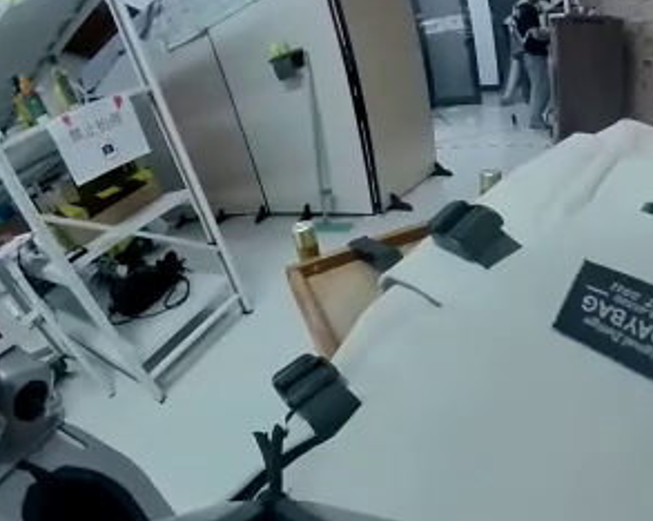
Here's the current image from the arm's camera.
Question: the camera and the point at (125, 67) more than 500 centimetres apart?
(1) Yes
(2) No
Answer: 2

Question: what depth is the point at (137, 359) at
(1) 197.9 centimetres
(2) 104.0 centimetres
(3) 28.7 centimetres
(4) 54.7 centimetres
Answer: 2

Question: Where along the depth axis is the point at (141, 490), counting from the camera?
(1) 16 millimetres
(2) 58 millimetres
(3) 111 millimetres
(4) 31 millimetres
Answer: 3

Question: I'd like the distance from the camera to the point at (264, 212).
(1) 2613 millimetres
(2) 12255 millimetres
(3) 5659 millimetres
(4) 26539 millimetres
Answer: 1

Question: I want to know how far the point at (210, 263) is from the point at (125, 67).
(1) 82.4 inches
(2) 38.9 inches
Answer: 1

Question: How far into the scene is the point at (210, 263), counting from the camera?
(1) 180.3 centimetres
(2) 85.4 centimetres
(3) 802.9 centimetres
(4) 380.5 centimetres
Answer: 1

